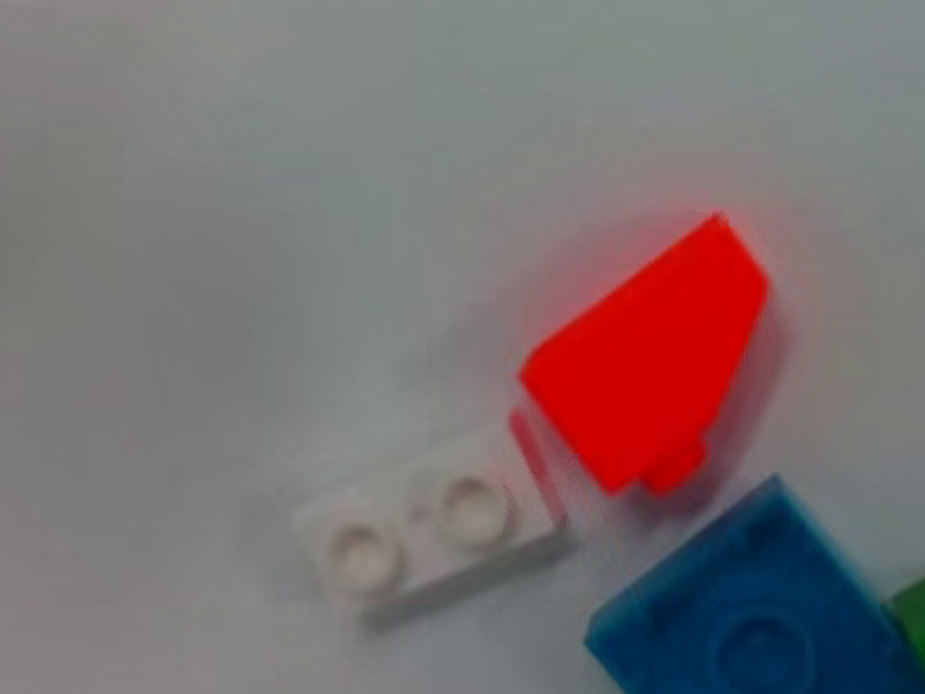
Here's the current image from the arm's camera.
**Question:** Which direction, right or left, would a camera pan that heads toward the blue block located at (758,655)?
Options: left | right
**Answer:** right

**Question:** If this image had been mistakenly mirrored left-to-right, on which side of the blue block located at (758,655) would the small white block located at (440,518) appear, right or left?
Options: right | left
**Answer:** right

